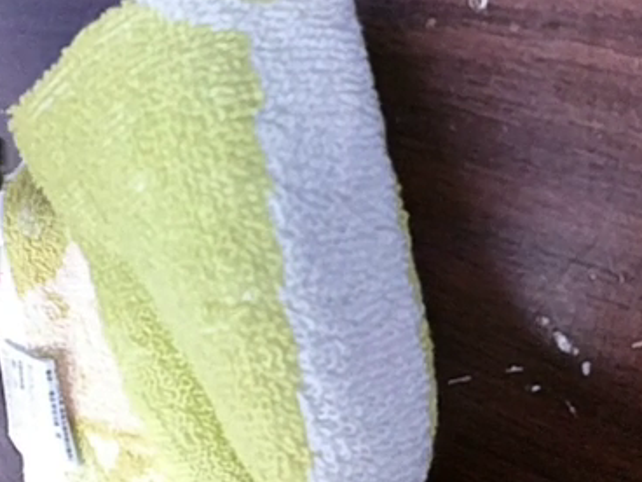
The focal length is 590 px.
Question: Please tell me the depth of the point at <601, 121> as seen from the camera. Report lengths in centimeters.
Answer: 7.3 centimeters

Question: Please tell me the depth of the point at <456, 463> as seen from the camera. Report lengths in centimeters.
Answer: 9.2 centimeters

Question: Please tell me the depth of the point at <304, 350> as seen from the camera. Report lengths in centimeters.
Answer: 7.0 centimeters

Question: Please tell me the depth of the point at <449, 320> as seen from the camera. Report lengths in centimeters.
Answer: 9.0 centimeters

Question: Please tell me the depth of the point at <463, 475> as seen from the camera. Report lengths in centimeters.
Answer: 9.2 centimeters

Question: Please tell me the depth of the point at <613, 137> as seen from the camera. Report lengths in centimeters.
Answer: 7.2 centimeters

